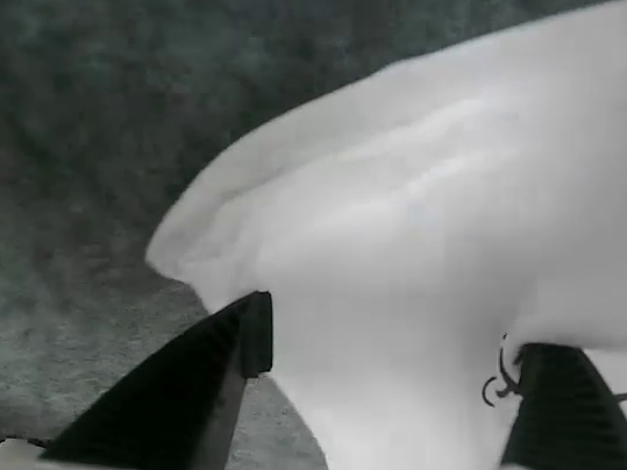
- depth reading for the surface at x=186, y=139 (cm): 11.9
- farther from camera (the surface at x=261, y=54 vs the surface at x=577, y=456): surface at x=261, y=54
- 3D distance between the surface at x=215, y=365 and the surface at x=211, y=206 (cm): 4.0
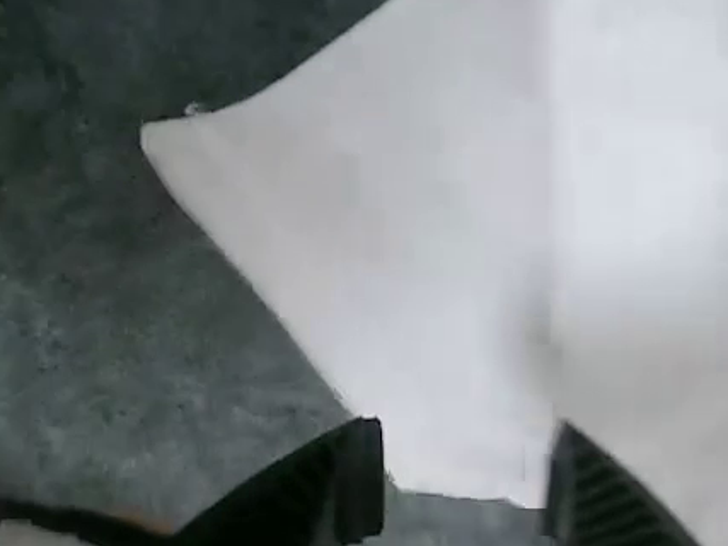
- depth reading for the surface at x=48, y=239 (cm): 16.2
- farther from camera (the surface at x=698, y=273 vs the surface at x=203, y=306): surface at x=203, y=306
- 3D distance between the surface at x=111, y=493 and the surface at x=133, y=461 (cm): 1.6
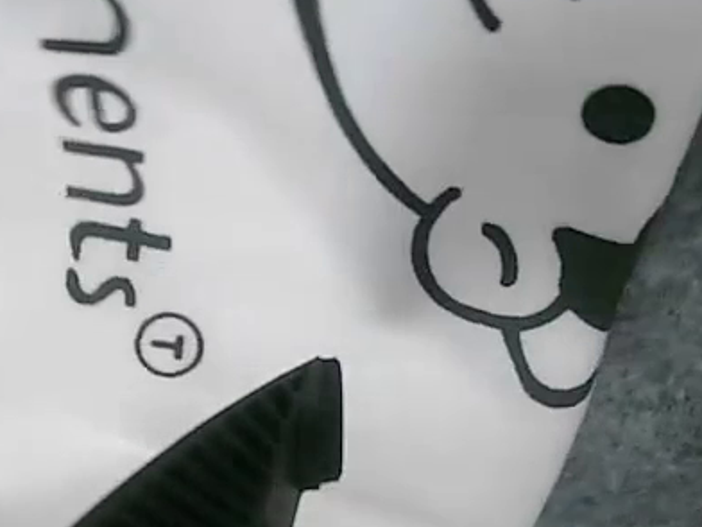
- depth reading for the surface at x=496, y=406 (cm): 15.2
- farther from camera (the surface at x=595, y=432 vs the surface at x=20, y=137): surface at x=595, y=432
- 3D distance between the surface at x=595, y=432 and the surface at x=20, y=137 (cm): 12.7
